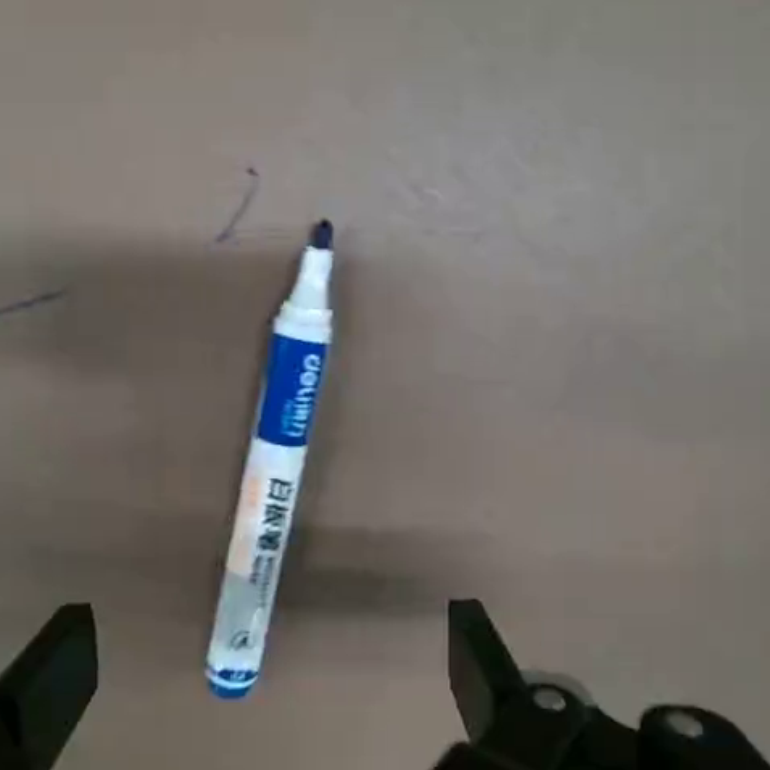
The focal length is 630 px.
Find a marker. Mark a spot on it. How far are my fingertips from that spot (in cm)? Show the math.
Where the fingertips would meet: at (277, 608), depth ≈ 15.6 cm
Marker: at (269, 467), depth ≈ 16.5 cm
Ahead = object depth − fingertip depth = 16.5 − 15.6 = 0.9 cm
Right of the fingertips ≈ -0.2 cm
Down from the fingertips ≈ -3.4 cm
Total distance = √(ahead² + right² + down²) = √(0.9² + (-0.2)² + (-3.4)²) = 3.5 cm
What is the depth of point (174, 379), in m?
0.17
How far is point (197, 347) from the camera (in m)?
0.17
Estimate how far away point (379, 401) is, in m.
0.17
